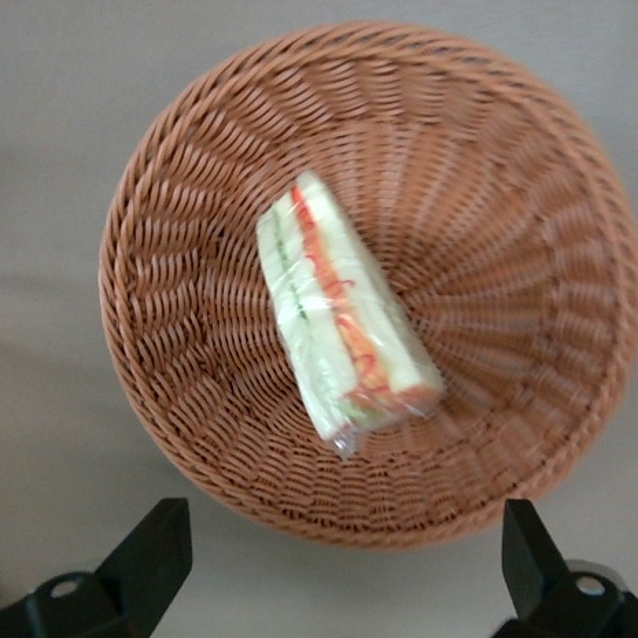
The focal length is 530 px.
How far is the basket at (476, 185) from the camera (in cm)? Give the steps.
Real size: about 28.5 cm
Edges: (345, 543), (395, 25)
Size in pixels = sqrt((395 - 345)^2 + (543 - 25)^2) = 520 px
Depth = focal length * real size / size in pixels = 530 * 28.5 / 520 = 29.0 cm
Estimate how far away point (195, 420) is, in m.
0.33
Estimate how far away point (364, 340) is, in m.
0.23
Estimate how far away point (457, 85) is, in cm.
26.0
